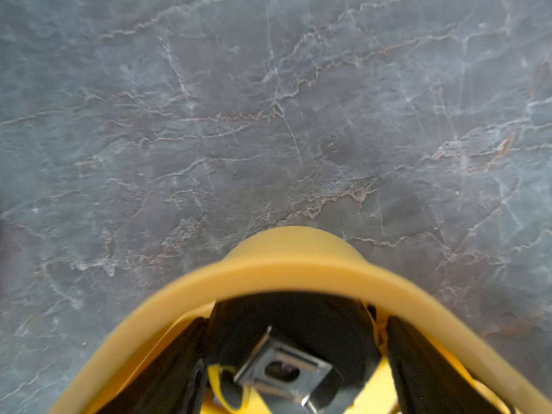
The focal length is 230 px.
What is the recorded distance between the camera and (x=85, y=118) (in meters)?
0.106

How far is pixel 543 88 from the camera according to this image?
9.0 cm

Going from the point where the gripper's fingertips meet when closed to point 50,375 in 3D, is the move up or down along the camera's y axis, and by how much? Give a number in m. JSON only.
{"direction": "down", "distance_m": 0.033}

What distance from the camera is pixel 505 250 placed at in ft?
0.339

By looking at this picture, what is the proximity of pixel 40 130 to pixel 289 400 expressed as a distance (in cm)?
14.4

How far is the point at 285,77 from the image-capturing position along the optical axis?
0.097 metres

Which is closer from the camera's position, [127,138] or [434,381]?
[434,381]

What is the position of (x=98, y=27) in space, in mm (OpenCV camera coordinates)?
(-72, -69, 99)

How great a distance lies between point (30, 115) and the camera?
107mm

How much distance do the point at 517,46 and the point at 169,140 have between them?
153 millimetres

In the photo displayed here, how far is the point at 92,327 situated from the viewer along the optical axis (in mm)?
124

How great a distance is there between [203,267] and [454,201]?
12.1 cm

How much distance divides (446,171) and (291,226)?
7.4 centimetres

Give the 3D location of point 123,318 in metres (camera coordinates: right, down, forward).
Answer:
(-0.075, 0.052, 0.122)

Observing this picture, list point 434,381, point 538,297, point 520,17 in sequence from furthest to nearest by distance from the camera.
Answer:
point 538,297
point 520,17
point 434,381

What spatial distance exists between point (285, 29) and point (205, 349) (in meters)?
0.117

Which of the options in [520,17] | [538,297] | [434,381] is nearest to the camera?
[434,381]

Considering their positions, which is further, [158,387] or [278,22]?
[278,22]

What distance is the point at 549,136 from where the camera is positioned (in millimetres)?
93

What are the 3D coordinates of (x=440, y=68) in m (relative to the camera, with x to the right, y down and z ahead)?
(0.070, -0.055, 0.092)

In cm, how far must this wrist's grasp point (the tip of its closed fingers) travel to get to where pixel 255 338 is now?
2.7

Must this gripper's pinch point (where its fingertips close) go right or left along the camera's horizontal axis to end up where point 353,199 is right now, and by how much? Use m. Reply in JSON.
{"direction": "right", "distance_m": 0.028}

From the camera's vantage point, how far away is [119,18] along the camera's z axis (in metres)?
0.098

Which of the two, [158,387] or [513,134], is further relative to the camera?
[513,134]

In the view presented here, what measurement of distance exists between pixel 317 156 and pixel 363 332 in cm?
6.6

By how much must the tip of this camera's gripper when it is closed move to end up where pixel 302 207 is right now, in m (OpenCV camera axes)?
(0.005, -0.048, 0.010)

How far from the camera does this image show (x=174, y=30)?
9.7 cm
